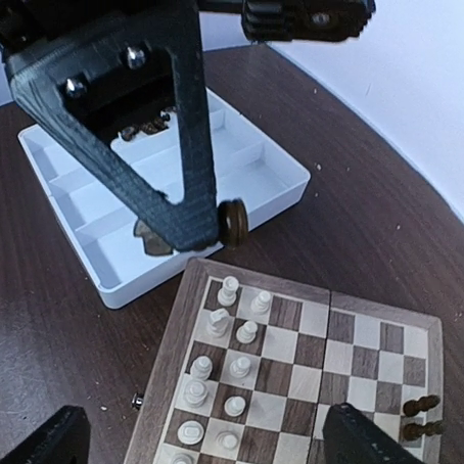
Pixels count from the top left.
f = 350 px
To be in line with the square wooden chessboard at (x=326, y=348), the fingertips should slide eleven centimetres right.
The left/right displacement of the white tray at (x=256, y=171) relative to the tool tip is seven centimetres right.
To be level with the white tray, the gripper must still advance thirty-seven centimetres.
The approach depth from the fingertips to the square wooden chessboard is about seventeen centimetres.
